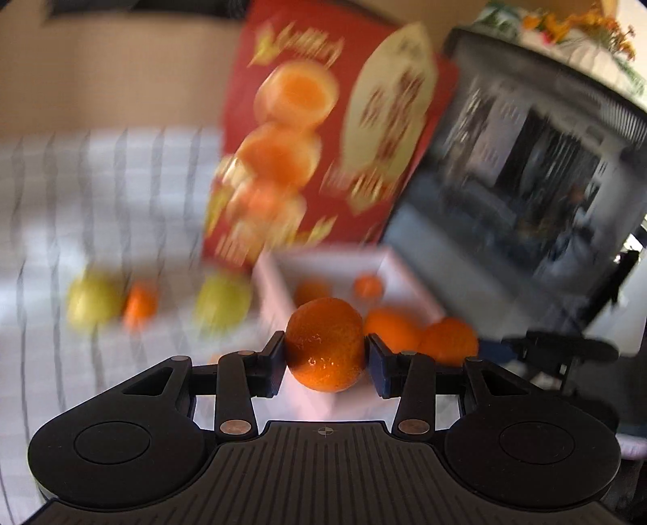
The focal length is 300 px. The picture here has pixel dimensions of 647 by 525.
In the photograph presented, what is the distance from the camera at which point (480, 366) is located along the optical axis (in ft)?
0.278

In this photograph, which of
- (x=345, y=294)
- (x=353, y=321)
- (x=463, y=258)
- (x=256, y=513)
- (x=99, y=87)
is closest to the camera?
(x=256, y=513)

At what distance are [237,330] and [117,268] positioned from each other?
15.6 cm

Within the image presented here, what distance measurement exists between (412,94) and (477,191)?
178 millimetres

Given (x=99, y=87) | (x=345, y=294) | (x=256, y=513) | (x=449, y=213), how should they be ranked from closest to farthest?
1. (x=256, y=513)
2. (x=99, y=87)
3. (x=345, y=294)
4. (x=449, y=213)

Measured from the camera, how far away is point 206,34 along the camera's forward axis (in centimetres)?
24.2

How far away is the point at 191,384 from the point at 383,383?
6.6 cm

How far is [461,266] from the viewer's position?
0.384 meters

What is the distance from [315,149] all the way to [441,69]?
0.201 meters

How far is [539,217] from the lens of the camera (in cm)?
34.4

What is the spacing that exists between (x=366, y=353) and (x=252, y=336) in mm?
217

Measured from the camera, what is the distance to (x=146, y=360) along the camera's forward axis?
0.251 metres

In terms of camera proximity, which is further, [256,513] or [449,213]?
[449,213]

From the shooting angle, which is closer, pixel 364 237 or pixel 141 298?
pixel 141 298

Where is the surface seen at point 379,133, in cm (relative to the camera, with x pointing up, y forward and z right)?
(15.1, 31.4, 6.3)

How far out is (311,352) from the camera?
0.126 m

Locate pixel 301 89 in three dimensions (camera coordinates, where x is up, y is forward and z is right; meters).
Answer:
(0.175, 0.262, -0.021)

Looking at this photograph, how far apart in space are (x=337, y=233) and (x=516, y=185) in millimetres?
248

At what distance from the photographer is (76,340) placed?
22.9 centimetres

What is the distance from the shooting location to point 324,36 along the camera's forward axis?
23.9cm

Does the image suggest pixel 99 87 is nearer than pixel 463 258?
Yes

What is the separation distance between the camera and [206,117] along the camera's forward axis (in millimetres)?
311

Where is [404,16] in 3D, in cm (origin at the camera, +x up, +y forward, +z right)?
(35.2, 30.5, 11.4)
